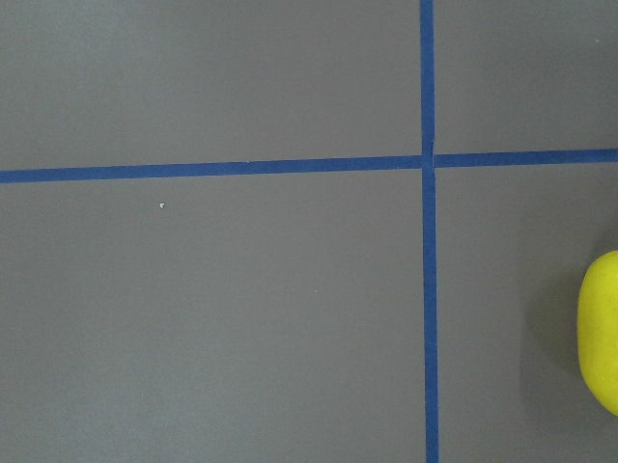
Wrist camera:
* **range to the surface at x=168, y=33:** 348 millimeters
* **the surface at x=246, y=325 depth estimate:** 360 millimeters
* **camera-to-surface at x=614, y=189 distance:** 334 millimeters
